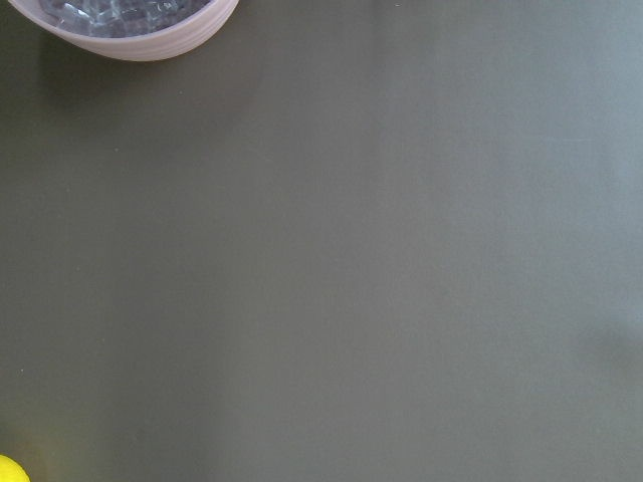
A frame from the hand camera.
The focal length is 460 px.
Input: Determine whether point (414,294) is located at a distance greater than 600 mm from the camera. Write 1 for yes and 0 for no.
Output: 0
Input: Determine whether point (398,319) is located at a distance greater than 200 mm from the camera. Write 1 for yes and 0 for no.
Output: 1
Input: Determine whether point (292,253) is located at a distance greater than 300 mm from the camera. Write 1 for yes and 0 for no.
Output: 1
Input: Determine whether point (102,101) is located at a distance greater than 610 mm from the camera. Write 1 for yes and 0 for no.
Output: 0
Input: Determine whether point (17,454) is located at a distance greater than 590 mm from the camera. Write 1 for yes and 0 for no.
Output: 0
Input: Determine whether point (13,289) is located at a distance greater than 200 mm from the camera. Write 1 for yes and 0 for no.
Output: 1
